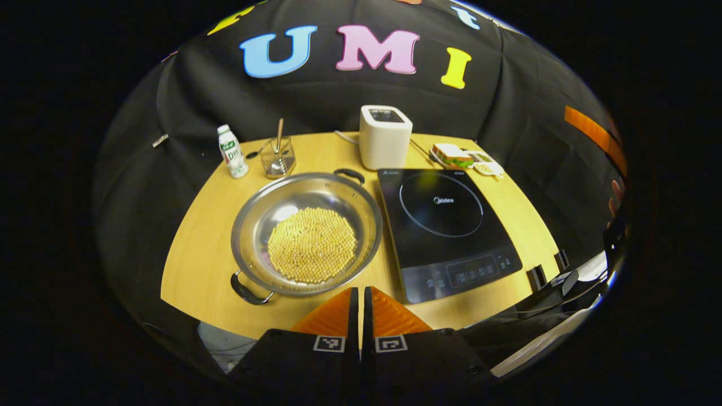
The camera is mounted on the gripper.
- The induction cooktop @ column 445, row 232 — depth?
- 11.9 inches
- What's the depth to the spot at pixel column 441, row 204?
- 13.8 inches
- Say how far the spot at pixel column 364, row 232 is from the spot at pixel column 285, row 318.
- 9.0 inches
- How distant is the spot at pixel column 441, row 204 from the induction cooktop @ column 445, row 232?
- 3.0 inches
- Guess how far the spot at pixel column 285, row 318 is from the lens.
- 8.9 inches
